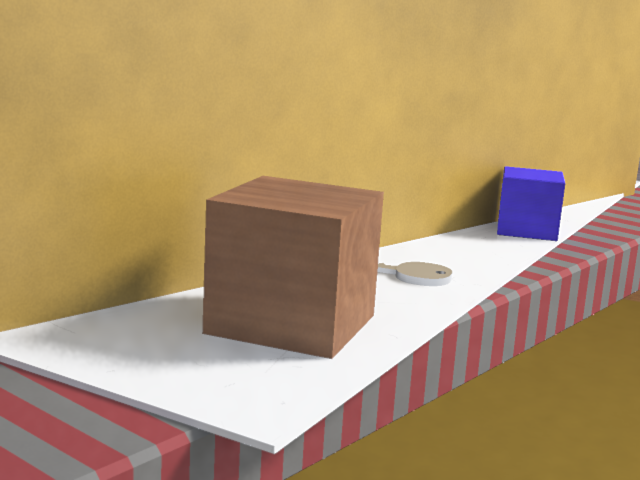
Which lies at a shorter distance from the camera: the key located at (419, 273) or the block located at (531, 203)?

the key

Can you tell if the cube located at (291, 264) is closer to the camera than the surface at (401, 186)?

yes

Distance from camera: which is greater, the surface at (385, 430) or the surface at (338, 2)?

the surface at (385, 430)

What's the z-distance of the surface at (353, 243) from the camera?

27.6 centimeters

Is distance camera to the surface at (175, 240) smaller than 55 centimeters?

yes

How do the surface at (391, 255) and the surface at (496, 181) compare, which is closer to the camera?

the surface at (391, 255)

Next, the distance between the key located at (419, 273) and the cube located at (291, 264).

9.1 centimeters

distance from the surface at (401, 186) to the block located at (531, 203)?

6.4 centimeters

